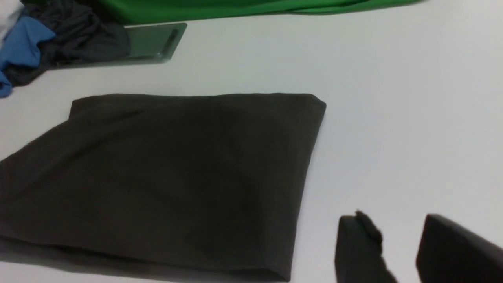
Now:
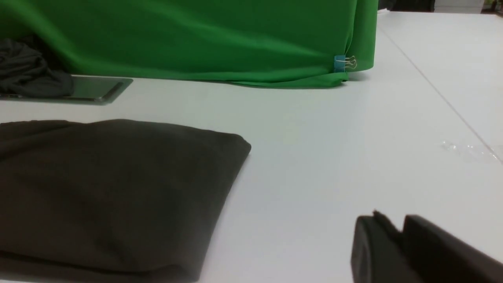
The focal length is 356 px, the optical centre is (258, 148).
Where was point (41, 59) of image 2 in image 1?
[92, 15]
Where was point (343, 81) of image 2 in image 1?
out of view
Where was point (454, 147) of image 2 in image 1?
out of view
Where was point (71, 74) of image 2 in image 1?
[124, 26]
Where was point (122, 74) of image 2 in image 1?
[174, 18]
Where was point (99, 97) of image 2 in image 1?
[157, 53]
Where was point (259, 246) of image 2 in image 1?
hidden
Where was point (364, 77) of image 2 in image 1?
out of view
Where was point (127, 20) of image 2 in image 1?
out of view
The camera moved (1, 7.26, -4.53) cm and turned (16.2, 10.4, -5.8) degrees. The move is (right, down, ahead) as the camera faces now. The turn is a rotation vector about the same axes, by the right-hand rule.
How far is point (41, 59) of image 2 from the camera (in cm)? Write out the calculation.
Match in image 1: (92, 15)
Lens distortion: small
Without the rotation = (92, 15) rotated by (-16.2, -10.4, 5.8) degrees = (31, 94)
Parallax in y = 94 − 59 = 35 px
Pixels from centre = 94 − 148 = -54 px
Depth = (focal length × move down − pixels from centre × move ahead) / parallax = (356 × 7.26 − (-54) × (-4.53)) / 35 = (2584.56 − 244.62) / 35 = 2339.94 / 35 = 66.9 cm
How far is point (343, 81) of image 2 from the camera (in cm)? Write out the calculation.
Match in image 1: out of view, so can't triangulate
Estimated depth ≈ 65.4 cm
